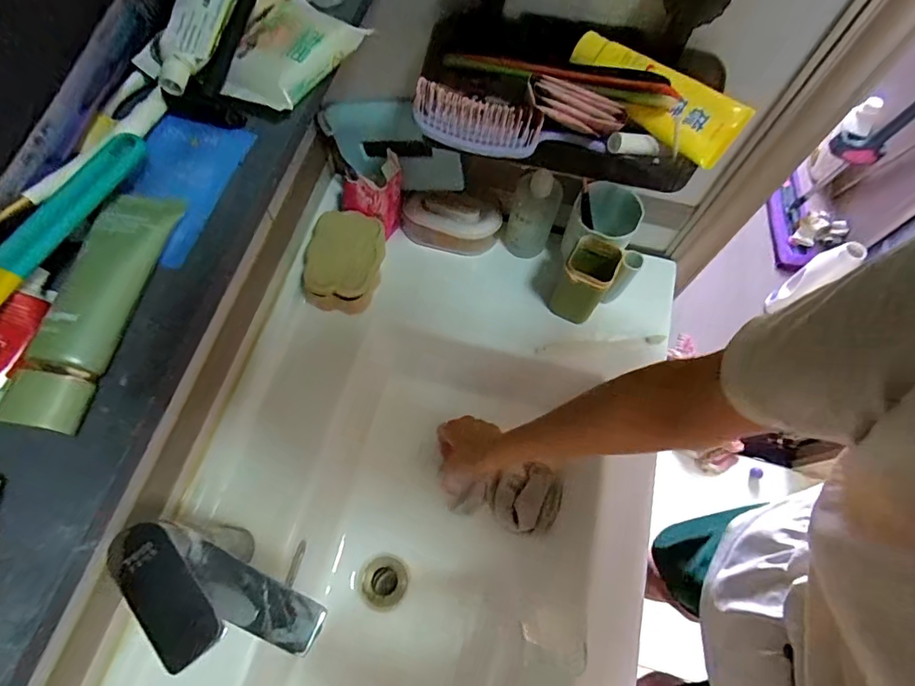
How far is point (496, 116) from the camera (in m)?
0.42
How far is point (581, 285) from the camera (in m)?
0.58
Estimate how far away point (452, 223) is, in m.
0.64
